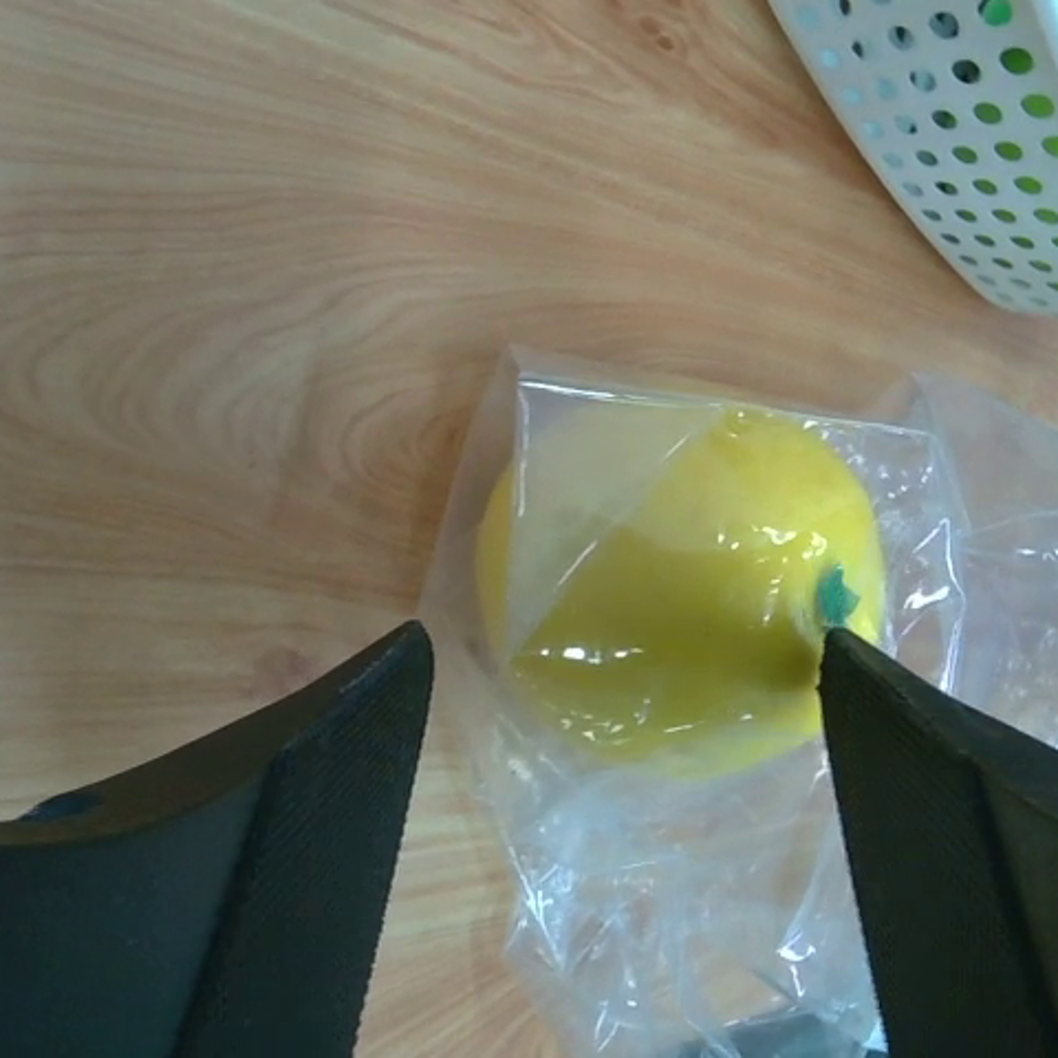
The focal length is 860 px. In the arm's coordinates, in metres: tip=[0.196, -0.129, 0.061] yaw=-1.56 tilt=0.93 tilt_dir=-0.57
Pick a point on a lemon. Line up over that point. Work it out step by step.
Lemon: pixel (671, 578)
Going straight down, the gripper lands at: (623, 653)
Offset right in the picture ≈ 0.005 m
Offset up in the picture ≈ 0.014 m
Picture right, in the arm's axes = (cos(yaw), sin(yaw)) = (cos(-1.56), sin(-1.56)) = (0.011, -1.000)
Picture up, in the arm's axes = (-sin(yaw), cos(yaw)) = (1.000, 0.011)
Move = offset right · picture right + offset up · picture up = 0.005 · (0.011, -1.000) + 0.014 · (1.000, 0.011) = (0.014, -0.005) m
Goal = tip + move = (0.196, -0.129) + (0.014, -0.005) = (0.210, -0.134) m
Length of the move = √(0.014² + (-0.005)²) = 0.015 m
Already lined up (within 0.02 m)? 0.015 < 0.02, so yes
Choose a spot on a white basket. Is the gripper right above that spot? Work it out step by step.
White basket: pixel (1003, 131)
Going straight down, the gripper lands at: (623, 653)
Offset right in the picture ≈ 0.096 m
Offset up in the picture ≈ 0.104 m
Picture right, in the arm's axes = (cos(yaw), sin(yaw)) = (cos(-1.56), sin(-1.56)) = (0.011, -1.000)
Picture up, in the arm's axes = (-sin(yaw), cos(yaw)) = (1.000, 0.011)
Move = offset right · picture right + offset up · picture up = 0.096 · (0.011, -1.000) + 0.104 · (1.000, 0.011) = (0.105, -0.095) m
Goal = tip + move = (0.196, -0.129) + (0.105, -0.095) = (0.301, -0.224) m
Length of the move = √(0.105² + (-0.095)²) = 0.142 m
Lined up (within 0.02 m)? 0.142 ≥ 0.02, so no
